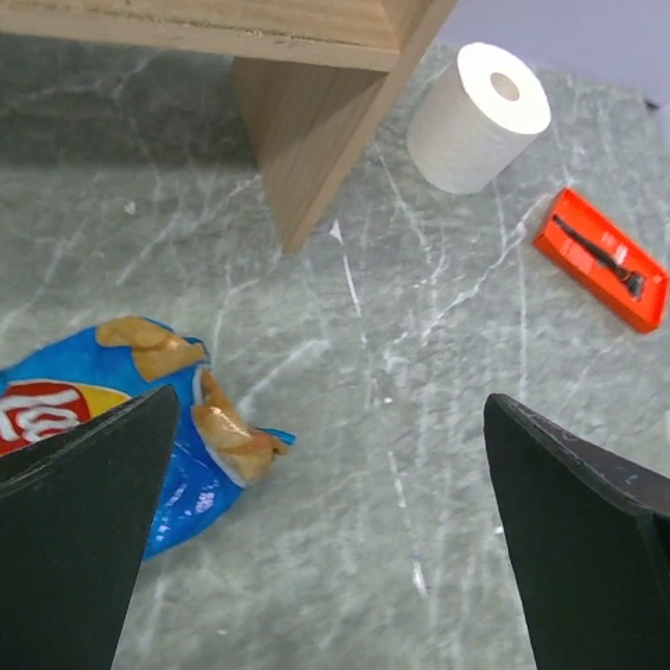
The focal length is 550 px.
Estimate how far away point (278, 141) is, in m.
0.449
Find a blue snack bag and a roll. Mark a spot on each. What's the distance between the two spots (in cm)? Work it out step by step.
Blue snack bag: pixel (77, 377), depth ~ 32.2 cm
Roll: pixel (483, 110), depth ~ 49.8 cm
Difference in the image plane ~ 36.6 cm
Depth difference = 49.8 - 32.2 = 17.6 cm
Distance = sqrt(difference in the image plane**2 + depth difference**2) = sqrt(36.6**2 + 17.6**2) = 40.6 cm
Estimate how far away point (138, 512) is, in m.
0.125
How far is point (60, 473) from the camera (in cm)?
9.2
